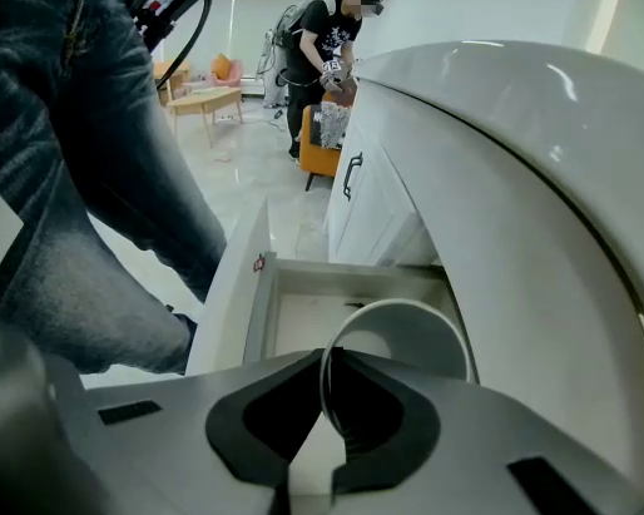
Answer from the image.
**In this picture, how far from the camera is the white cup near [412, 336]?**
115 millimeters

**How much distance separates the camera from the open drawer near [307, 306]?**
241 millimeters

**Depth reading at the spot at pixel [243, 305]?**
132 millimeters

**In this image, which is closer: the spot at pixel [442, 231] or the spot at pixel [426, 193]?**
the spot at pixel [442, 231]

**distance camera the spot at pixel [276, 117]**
2290 millimeters

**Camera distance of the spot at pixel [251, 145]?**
1637 millimeters

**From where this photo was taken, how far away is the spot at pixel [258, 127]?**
1983 millimeters

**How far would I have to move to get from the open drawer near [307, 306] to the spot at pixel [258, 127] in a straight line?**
2532 millimeters

